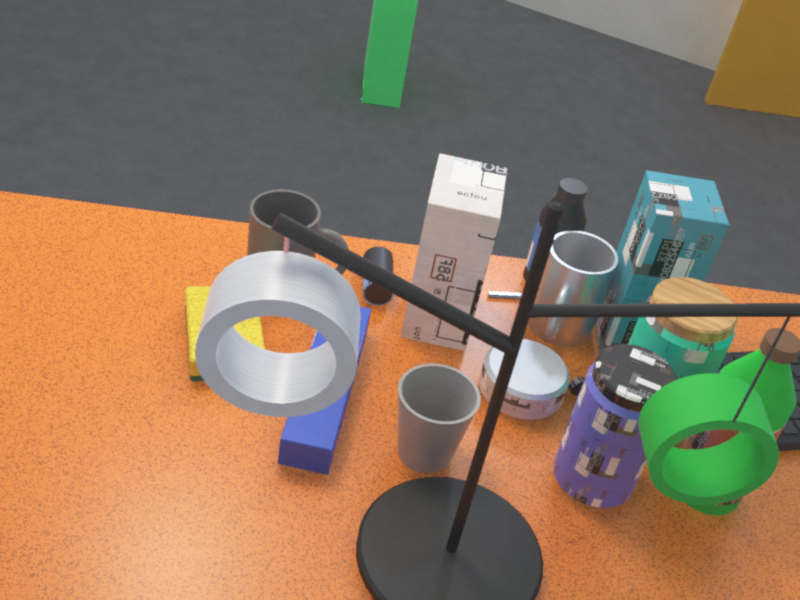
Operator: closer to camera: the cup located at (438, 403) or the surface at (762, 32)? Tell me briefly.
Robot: The nearer one is the cup located at (438, 403).
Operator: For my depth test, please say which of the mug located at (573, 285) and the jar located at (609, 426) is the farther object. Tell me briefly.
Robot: The mug is deeper.
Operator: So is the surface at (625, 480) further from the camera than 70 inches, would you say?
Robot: no
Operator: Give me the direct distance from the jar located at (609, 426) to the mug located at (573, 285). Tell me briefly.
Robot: Estimated: 8.3 inches.
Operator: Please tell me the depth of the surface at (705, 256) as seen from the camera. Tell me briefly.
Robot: Somewhere near 38.6 inches.
